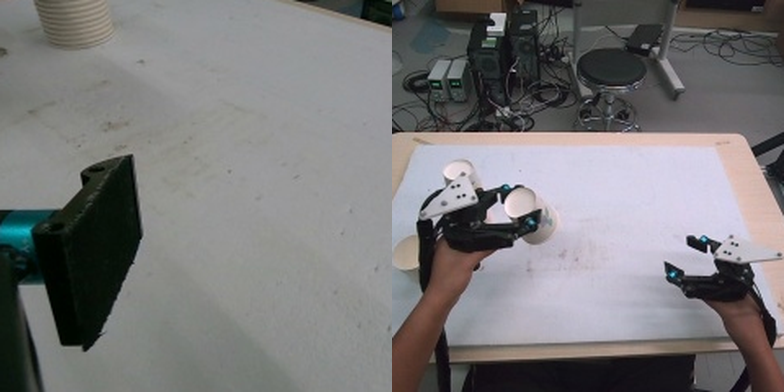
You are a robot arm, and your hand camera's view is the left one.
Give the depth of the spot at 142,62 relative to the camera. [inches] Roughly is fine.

About 15 in

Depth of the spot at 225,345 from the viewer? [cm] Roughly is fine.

About 17 cm

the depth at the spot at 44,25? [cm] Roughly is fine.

About 42 cm

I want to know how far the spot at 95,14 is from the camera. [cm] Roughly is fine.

About 41 cm

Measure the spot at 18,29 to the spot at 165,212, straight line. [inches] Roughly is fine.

About 14 in

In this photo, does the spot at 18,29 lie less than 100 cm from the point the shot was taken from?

Yes

